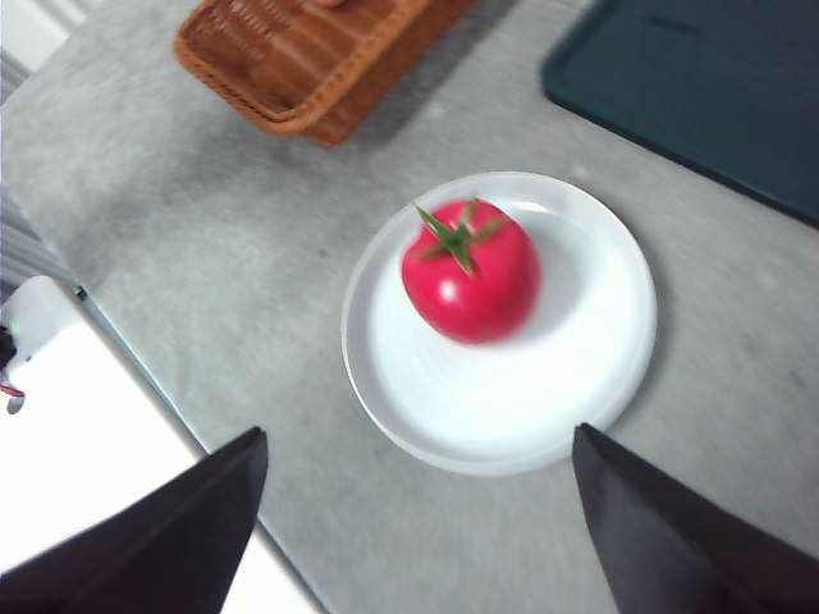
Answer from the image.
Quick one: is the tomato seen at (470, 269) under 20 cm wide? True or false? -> true
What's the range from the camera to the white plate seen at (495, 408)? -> 33.3 cm
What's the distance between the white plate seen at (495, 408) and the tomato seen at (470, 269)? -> 8.6 cm
